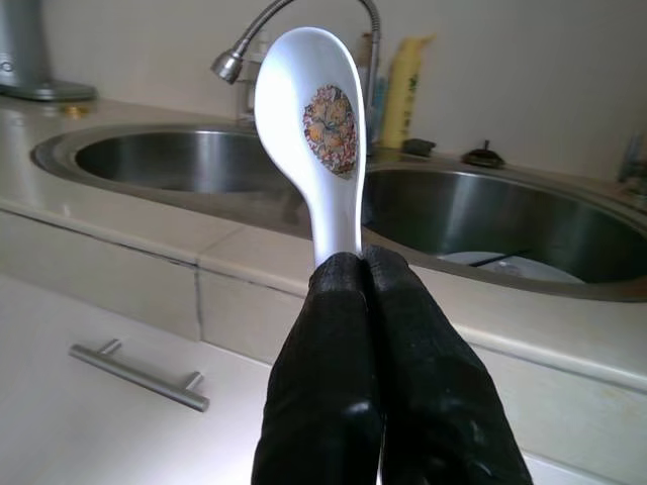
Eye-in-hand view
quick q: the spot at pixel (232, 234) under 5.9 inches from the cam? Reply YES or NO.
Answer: NO.
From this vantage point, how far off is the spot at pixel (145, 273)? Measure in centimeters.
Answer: Approx. 33.5 centimeters.
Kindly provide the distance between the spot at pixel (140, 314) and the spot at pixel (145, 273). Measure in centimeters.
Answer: Approx. 4.6 centimeters.
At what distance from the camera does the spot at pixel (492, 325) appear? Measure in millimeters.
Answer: Approx. 264 millimeters.
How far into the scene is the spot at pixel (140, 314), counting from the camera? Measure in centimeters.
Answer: Approx. 35.7 centimeters.
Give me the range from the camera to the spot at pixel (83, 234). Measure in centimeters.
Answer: Approx. 35.1 centimeters.
